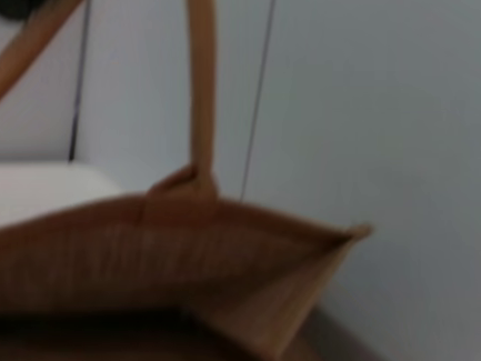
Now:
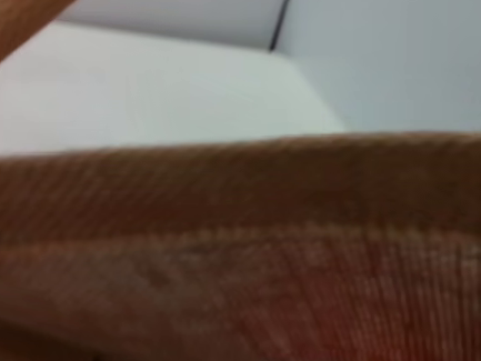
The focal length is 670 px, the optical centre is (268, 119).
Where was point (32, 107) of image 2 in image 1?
out of view
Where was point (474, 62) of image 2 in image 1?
[225, 134]
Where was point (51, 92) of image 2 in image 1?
out of view
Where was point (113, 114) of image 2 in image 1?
out of view
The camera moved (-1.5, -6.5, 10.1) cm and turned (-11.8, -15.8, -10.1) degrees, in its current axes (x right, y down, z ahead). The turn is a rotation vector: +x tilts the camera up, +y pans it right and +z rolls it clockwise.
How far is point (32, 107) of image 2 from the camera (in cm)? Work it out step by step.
Match in image 1: out of view, so can't triangulate
Estimated depth ≈ 54.7 cm
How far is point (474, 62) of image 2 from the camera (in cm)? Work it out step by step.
Match in image 1: (225, 134)
Lens distortion: small
Corrected for the turn = (225, 134) rotated by (11.8, 15.8, 10.1) degrees = (423, 2)
Parallax in y = 2 − 62 = -60 px
Pixels from centre = 2 − 119 = -117 px
Depth = (focal length × move down − pixels from centre × move ahead) ÷ parallax = (670 × (-6.5) − (-117) × 10.1) ÷ (-60) = (-4355 − (-1181.7)) ÷ (-60) = -3173.3 ÷ (-60) = 52.9 cm
